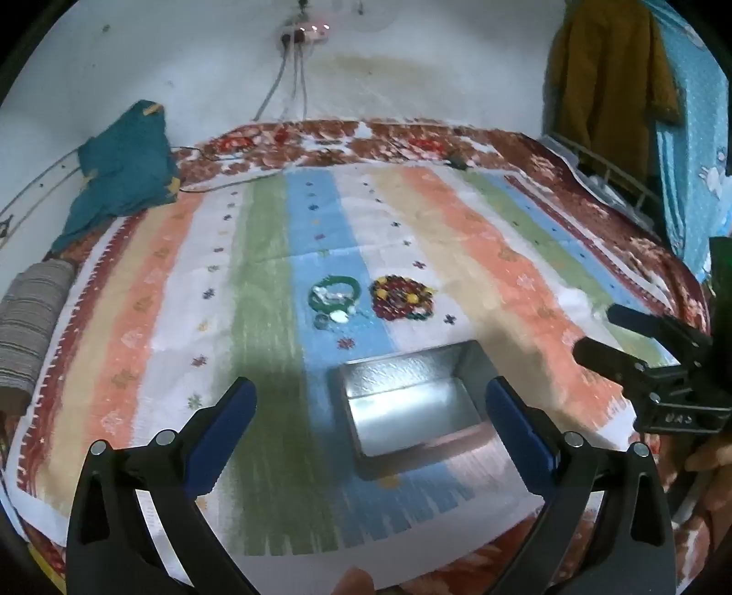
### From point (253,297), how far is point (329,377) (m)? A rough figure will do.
0.17 metres

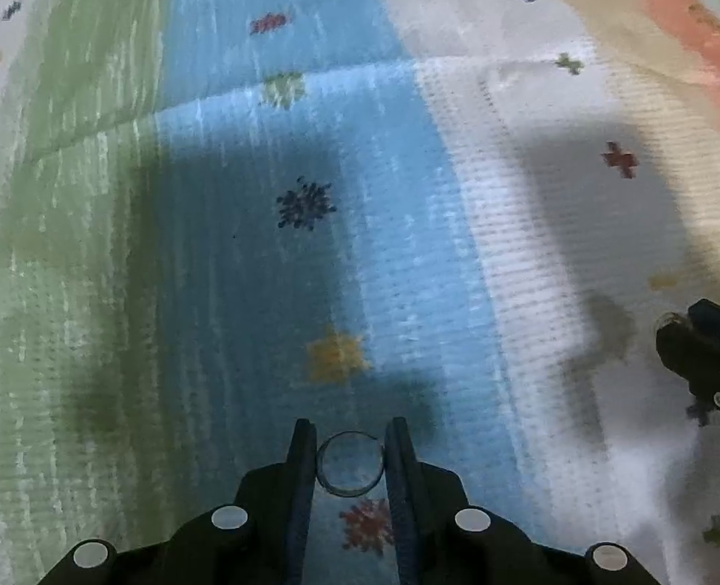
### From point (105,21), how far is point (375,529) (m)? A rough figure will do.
0.29 metres

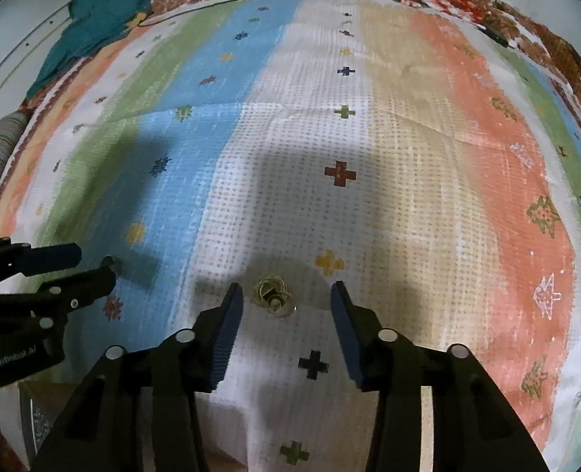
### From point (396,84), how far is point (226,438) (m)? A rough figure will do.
0.30 metres

